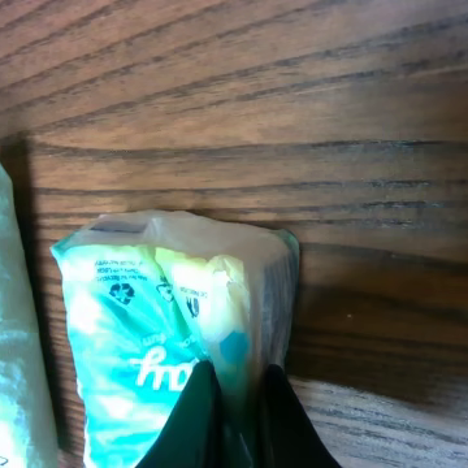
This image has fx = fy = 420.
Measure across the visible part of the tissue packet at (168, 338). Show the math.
Real size ≈ 5.0 cm
Endpoints: (71, 340), (288, 336)
Size in the image = √((288 - 71)² + (340 - 336)²) = 217 px
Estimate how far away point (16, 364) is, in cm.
13.2
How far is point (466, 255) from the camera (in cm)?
7.9
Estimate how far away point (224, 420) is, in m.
0.07
